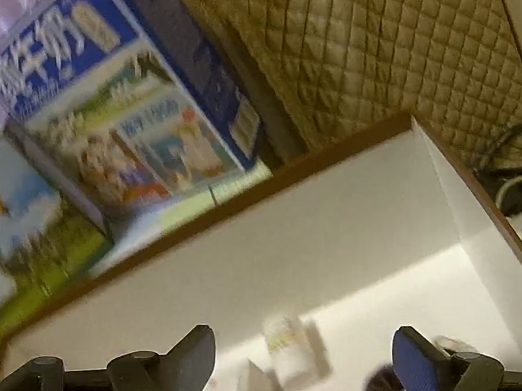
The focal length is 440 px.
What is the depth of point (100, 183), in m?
0.50
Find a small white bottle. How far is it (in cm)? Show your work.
Location: (287, 338)
Edges: (280, 315), (302, 388)
Size in pixels = √((302 - 280)² + (388 - 315)²) = 76 px
Actual size ≈ 5.1 cm
Depth = focal length · actual size / size in pixels = 440 · 5.1 / 76 = 29.5 cm
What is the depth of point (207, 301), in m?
0.29
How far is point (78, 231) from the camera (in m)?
0.48
